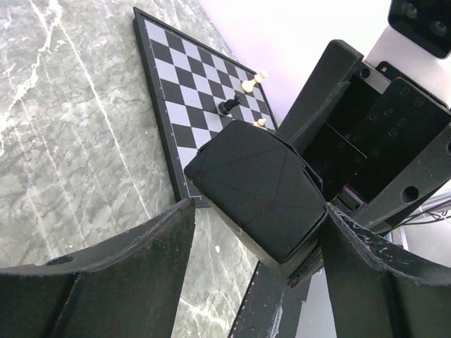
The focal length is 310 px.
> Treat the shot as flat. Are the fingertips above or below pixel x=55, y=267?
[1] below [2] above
[2] above
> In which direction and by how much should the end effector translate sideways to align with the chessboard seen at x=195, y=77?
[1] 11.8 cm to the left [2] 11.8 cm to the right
[1] 11.8 cm to the left
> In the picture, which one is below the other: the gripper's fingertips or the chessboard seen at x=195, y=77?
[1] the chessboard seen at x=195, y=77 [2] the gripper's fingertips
[2] the gripper's fingertips
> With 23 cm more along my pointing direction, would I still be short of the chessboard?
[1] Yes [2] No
[1] Yes
